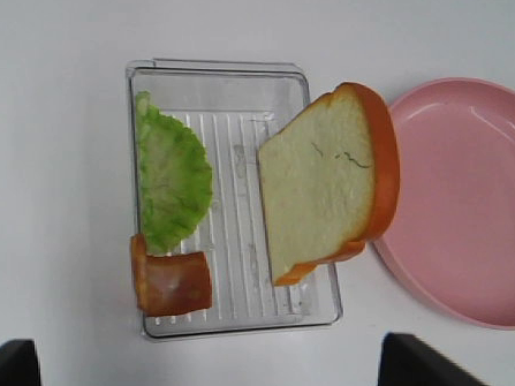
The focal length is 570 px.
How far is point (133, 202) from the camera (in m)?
0.414
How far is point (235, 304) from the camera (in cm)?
40.9
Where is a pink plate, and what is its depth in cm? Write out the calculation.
Location: (479, 241)
Edge pixels: (476, 80), (476, 323)
Size in the image = 323 - 80 = 243 px
Physical size ≈ 20.3 cm
Depth = focal length × physical size / size in the image = 570 × 20.3 / 243 = 47.6 cm
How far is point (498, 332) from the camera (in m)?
0.454
